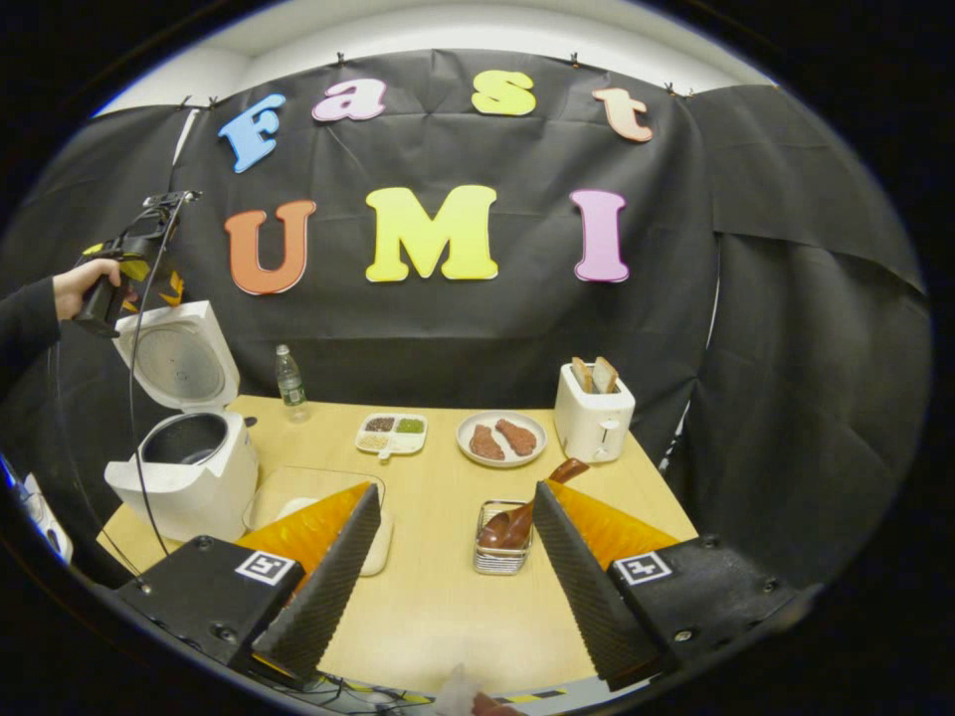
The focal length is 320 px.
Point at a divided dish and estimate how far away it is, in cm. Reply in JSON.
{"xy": [391, 434], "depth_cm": 71.6}
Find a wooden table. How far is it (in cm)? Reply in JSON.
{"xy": [432, 607], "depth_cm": 30.1}
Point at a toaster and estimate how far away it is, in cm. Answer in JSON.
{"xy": [593, 413], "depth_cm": 54.4}
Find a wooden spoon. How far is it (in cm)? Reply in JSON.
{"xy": [521, 516], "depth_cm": 35.8}
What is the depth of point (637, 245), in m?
0.769
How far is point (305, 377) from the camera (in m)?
0.920
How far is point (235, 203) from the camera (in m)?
0.698
